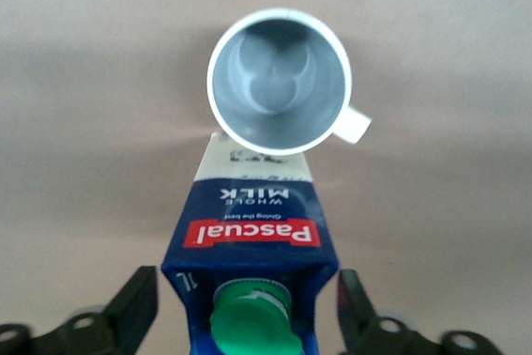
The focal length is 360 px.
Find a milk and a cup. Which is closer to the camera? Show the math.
Milk: pixel (253, 240), depth ≈ 15.0 cm
Cup: pixel (279, 81), depth ≈ 29.1 cm
Compare the depths: 15.0 < 29.1
Closer: milk
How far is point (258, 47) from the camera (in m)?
0.281
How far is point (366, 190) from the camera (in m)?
0.329
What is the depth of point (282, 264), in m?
0.138
